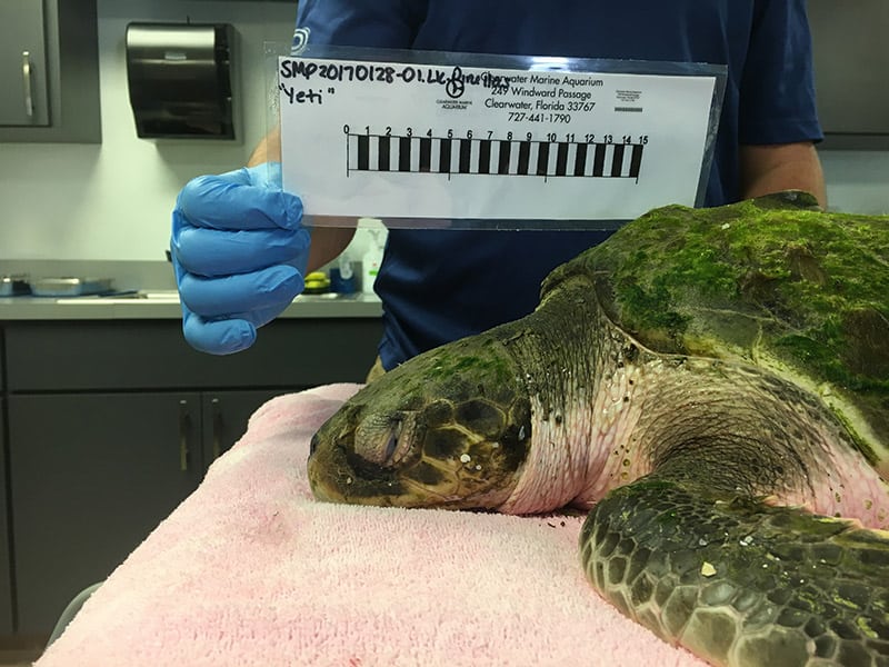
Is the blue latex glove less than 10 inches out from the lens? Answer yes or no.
no

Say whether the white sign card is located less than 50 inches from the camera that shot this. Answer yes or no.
yes

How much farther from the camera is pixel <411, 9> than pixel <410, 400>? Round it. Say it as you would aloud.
four inches

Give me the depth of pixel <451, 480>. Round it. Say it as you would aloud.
eighteen inches

